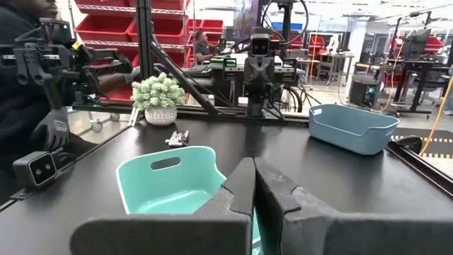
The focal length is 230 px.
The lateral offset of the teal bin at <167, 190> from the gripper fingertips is 0.11 m left.
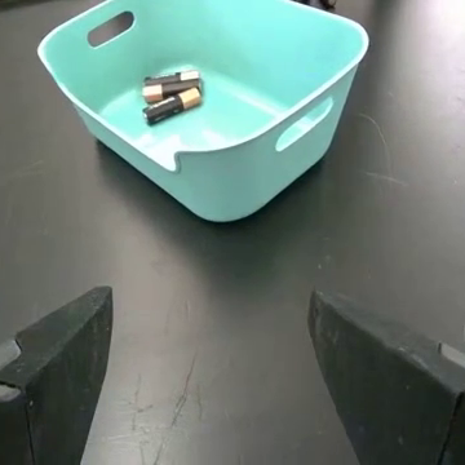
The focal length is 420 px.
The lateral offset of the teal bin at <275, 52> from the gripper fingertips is 0.07 m right.
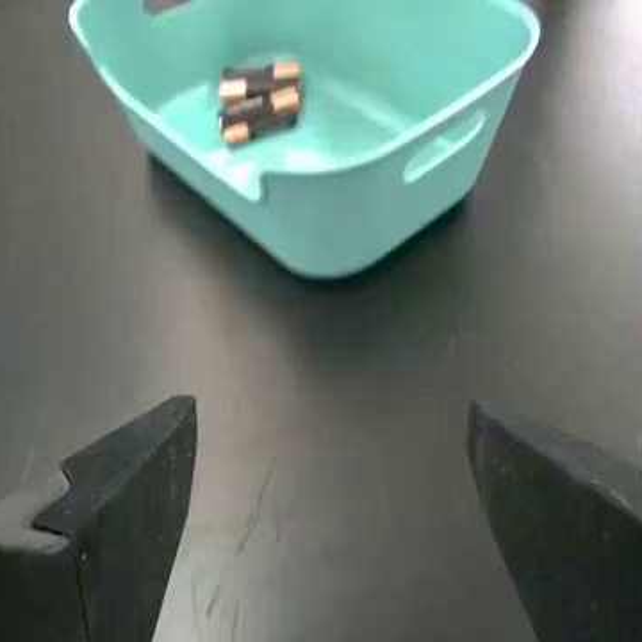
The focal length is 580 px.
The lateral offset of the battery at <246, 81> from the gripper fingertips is 0.04 m left.
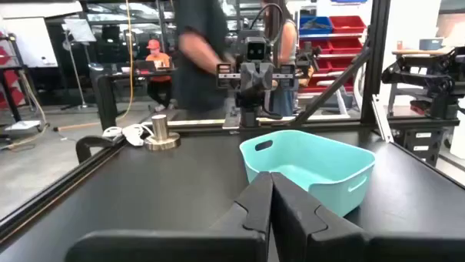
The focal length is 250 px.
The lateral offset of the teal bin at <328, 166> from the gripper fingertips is 0.15 m right.
